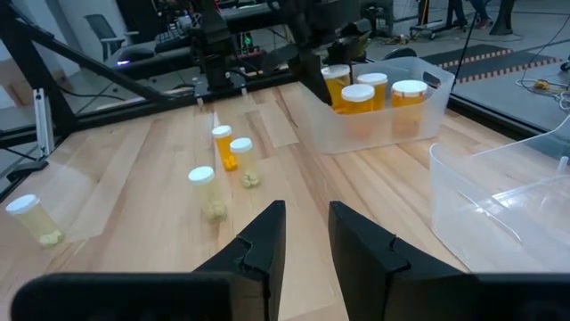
> If this photo is mirrored horizontally, which side of the small pale bottle near (24, 209) will the round white cap near (200, 176) be on, right or left?
[A] right
[B] left
[B]
> Would shifting the small pale bottle near (24, 209) to the left, in the camera's view, reduce its clearance from the round white cap near (200, 176)?
[A] yes
[B] no
[B]
